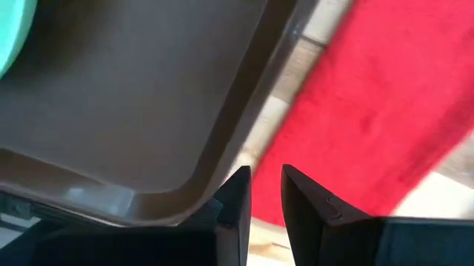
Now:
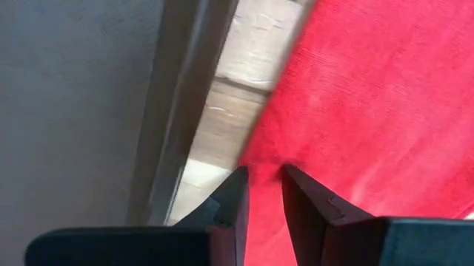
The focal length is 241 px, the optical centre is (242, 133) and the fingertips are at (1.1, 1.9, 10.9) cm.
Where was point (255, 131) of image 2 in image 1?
[313, 73]
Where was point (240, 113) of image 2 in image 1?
[304, 60]
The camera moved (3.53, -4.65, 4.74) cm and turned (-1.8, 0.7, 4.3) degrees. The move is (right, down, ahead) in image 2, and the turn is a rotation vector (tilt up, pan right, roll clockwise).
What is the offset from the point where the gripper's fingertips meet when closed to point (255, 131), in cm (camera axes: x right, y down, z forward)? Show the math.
In image 1: (313, 73)
Lens distortion: small
Corrected for the turn = (313, 73) rotated by (1.8, -0.7, -4.3) degrees = (305, 60)
Disparity in y = 60 − 131 = -71 px
Pixels from centre = 60 − 133 = -73 px
Depth = (focal length × move down − pixels from centre × move ahead) ÷ disparity = (241 × (-4.65) − (-73) × 4.74) ÷ (-71) = (-1120.65 − (-346.02)) ÷ (-71) = -774.63 ÷ (-71) = 10.9 cm
Right of the camera = (x − centre x) × depth ÷ focal length = (255 − 242) × 10.9 ÷ 241 = 0.6 cm
Down from the camera = (y − centre y) × depth ÷ focal length = (131 − 133) × 10.9 ÷ 241 = -0.1 cm
Offset = (right, down, depth) − fingertips = (0.6, -0.1, 10.9) − (1.1, 1.9, 10.9) = (-0.5, -2.0, 0.0) cm
Would closing now pinch that exact spot? no
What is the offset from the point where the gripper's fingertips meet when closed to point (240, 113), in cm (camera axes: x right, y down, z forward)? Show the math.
In image 1: (304, 60)
Lens distortion: small
Corrected for the turn = (304, 60) rotated by (1.8, -0.7, -4.3) degrees = (296, 47)
Disparity in y = 47 − 113 = -66 px
Pixels from centre = 47 − 133 = -86 px
Depth = (focal length × move down − pixels from centre × move ahead) ÷ disparity = (241 × (-4.65) − (-86) × 4.74) ÷ (-66) = (-1120.65 − (-407.64)) ÷ (-66) = -713.01 ÷ (-66) = 10.8 cm
Right of the camera = (x − centre x) × depth ÷ focal length = (240 − 242) × 10.8 ÷ 241 = -0.1 cm
Down from the camera = (y − centre y) × depth ÷ focal length = (113 − 133) × 10.8 ÷ 241 = -0.9 cm
Offset = (right, down, depth) − fingertips = (-0.1, -0.9, 10.8) − (1.1, 1.9, 10.9) = (-1.2, -2.8, -0.1) cm
Would closing now pinch that exact spot? no
